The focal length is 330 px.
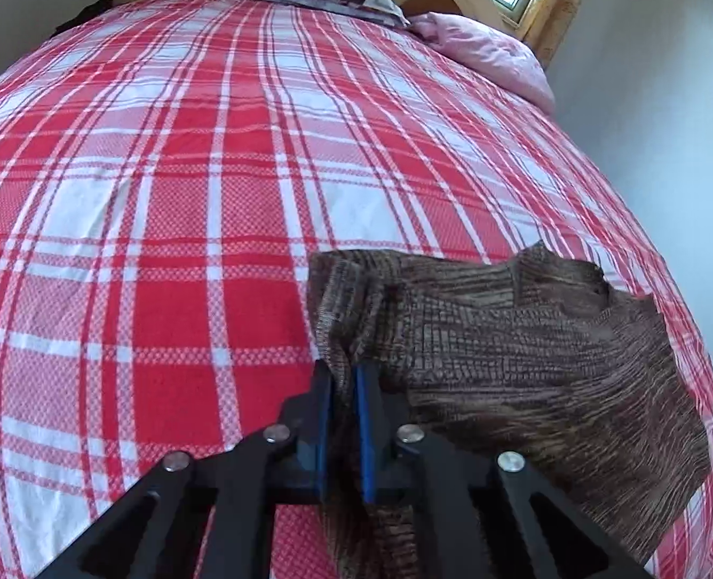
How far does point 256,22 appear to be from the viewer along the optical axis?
0.463 metres

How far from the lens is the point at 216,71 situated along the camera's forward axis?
0.269 meters

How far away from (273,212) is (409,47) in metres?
0.818

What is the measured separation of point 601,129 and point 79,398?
2.277m

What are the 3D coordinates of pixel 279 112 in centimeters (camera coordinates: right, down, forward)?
(-6.2, -14.5, 23.3)

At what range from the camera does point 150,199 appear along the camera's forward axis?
14.5 centimetres

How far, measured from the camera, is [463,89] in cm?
55.1

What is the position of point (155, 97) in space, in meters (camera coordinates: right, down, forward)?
(-0.171, -0.165, 0.204)

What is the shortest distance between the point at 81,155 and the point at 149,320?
0.143 meters

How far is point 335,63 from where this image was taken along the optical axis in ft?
1.270

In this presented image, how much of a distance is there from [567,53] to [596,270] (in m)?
1.968

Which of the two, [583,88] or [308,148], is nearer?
[308,148]

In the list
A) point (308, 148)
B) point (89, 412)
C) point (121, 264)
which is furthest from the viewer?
point (308, 148)

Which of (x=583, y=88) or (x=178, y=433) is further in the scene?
(x=583, y=88)

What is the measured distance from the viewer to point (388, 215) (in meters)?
0.191

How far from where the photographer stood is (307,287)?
0.137 meters

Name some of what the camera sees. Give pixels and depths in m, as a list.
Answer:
- garment [513, 351]: 0.149 m
- red-and-white checked bed [139, 191]: 0.146 m

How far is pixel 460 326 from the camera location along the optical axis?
0.147 meters
